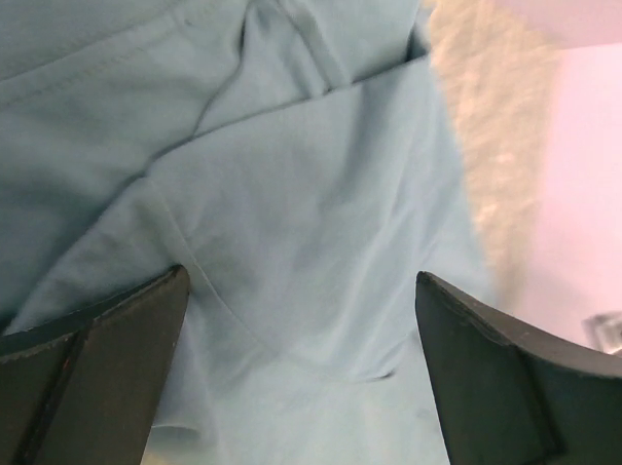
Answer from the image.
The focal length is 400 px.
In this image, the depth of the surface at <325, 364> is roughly 220 millimetres.
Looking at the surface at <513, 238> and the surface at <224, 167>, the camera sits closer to the surface at <224, 167>.
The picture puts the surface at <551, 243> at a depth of 647 millimetres.
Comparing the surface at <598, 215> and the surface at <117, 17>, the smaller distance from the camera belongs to the surface at <117, 17>.
